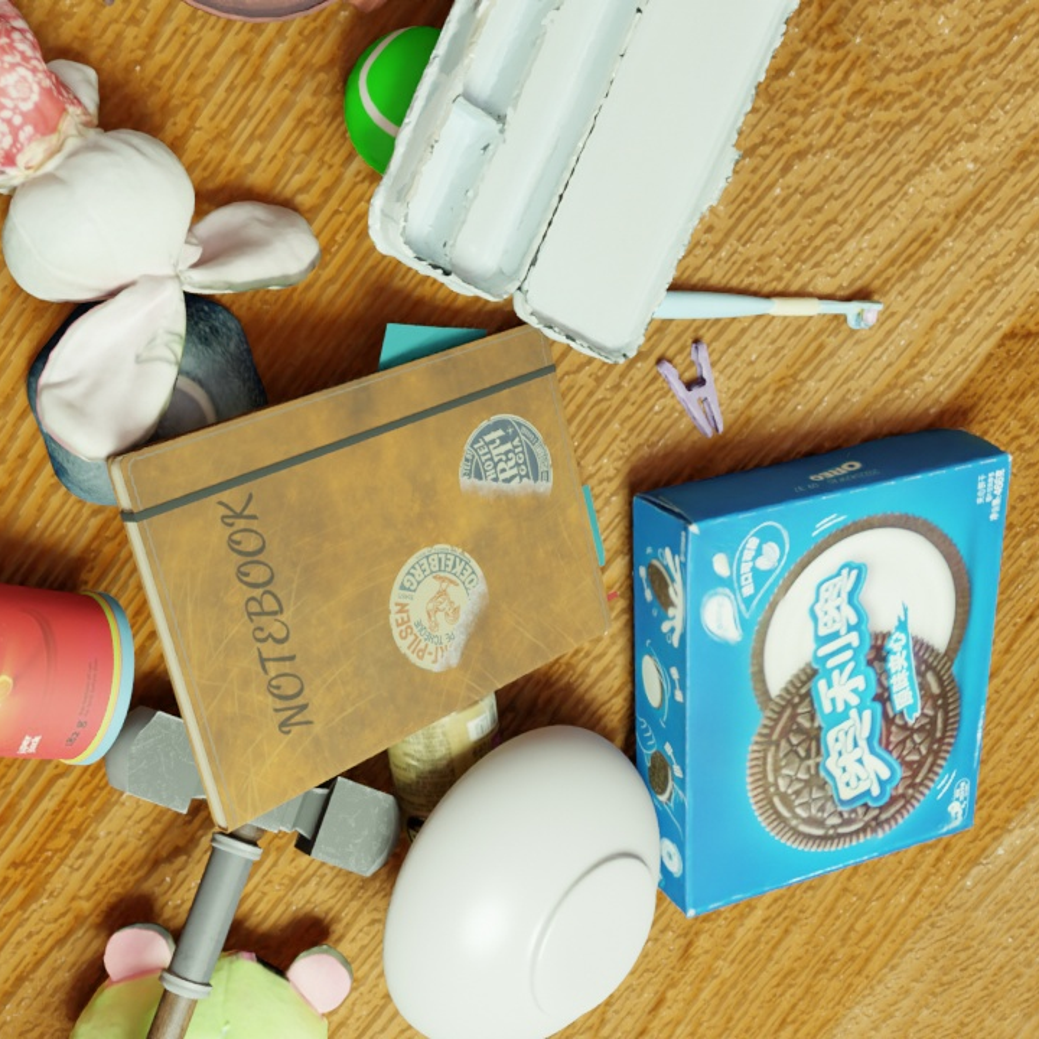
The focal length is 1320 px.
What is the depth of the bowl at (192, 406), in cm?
59.3
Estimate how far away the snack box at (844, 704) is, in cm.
72.1
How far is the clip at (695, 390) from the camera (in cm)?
67.8
